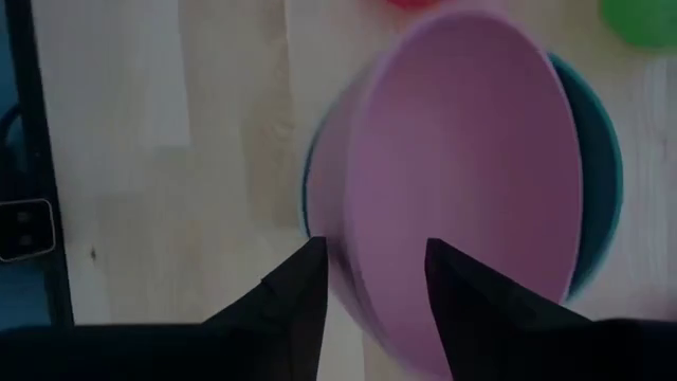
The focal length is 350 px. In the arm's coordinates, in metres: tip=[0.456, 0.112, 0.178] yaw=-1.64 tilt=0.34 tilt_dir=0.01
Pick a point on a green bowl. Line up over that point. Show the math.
Green bowl: pixel (598, 142)
Going straight down, the gripper lands at: (359, 209)
Gap right in the image ~ 0.123 m
Gap up in the image ~ 0.045 m
Image right, in the arm's axes = (cos(yaw), sin(yaw)) = (cos(-1.64), sin(-1.64)) = (-0.069, -0.998)
Image up, in the arm's axes = (-sin(yaw), cos(yaw)) = (0.998, -0.069)
Move = gap right * image right + gap up * image up = 0.123 * (-0.069, -0.998) + 0.045 * (0.998, -0.069) = (0.036, -0.126) m
Goal = tip + move = (0.456, 0.112) + (0.036, -0.126) = (0.492, -0.014) m
Length of the move = sqrt(0.036**2 + (-0.126)**2) = 0.131 m
Lined up already (within 0.02 m)? 0.131 >= 0.02, so no
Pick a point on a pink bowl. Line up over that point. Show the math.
Pink bowl: pixel (445, 159)
Going straight down, the gripper lands at: (359, 209)
Gap right in the image ~ 0.040 m
Gap up in the image ~ 0.034 m
Image right, in the arm's axes = (cos(yaw), sin(yaw)) = (cos(-1.64), sin(-1.64)) = (-0.069, -0.998)
Image up, in the arm's axes = (-sin(yaw), cos(yaw)) = (0.998, -0.069)
Move = gap right * image right + gap up * image up = 0.040 * (-0.069, -0.998) + 0.034 * (0.998, -0.069) = (0.031, -0.042) m
Goal = tip + move = (0.456, 0.112) + (0.031, -0.042) = (0.487, 0.070) m
Length of the move = sqrt(0.031**2 + (-0.042)**2) = 0.052 m
Lined up already (within 0.02 m)? 0.052 >= 0.02, so no
